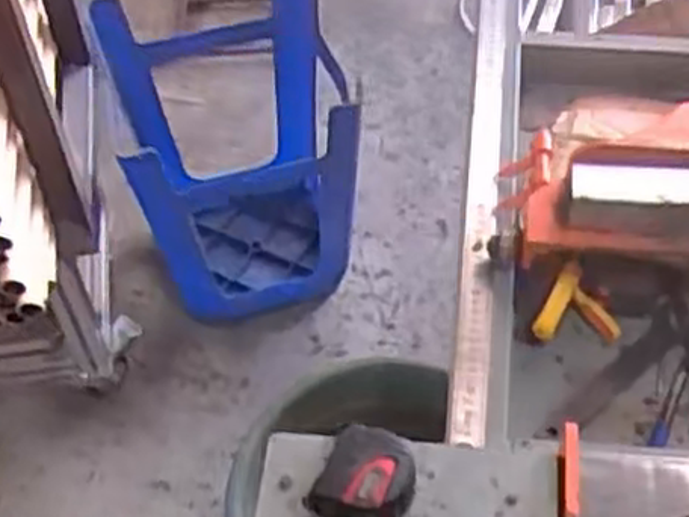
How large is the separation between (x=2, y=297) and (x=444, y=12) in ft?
3.696

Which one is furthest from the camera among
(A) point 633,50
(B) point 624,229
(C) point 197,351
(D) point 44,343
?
(C) point 197,351

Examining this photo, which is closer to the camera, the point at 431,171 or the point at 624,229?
the point at 624,229

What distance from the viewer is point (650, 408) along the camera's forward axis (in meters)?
0.908

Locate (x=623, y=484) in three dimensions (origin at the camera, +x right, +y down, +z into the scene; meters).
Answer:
(0.198, 0.160, 0.747)

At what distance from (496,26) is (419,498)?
59.3cm

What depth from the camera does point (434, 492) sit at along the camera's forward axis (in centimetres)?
71.9

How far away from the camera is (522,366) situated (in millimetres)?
918

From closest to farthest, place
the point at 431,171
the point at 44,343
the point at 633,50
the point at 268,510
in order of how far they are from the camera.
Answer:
the point at 268,510, the point at 633,50, the point at 44,343, the point at 431,171

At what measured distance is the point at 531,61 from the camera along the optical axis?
115.8 centimetres

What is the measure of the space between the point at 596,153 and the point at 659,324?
17.7 cm

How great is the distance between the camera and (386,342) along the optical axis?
64.59 inches

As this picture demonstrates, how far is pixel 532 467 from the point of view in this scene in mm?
713

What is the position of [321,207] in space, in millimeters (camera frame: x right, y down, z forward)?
(-33, -72, 1553)

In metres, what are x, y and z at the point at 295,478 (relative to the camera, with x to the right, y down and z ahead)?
(-0.033, 0.150, 0.727)

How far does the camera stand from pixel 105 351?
1.525 metres

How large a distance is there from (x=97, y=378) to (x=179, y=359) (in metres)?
0.131

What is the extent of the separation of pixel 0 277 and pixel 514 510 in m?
0.619

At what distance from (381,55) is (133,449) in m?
0.873

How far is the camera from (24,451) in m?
1.556

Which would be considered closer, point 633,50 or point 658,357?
point 658,357

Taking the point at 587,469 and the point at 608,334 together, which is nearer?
the point at 587,469

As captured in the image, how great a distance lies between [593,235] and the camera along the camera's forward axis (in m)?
0.884
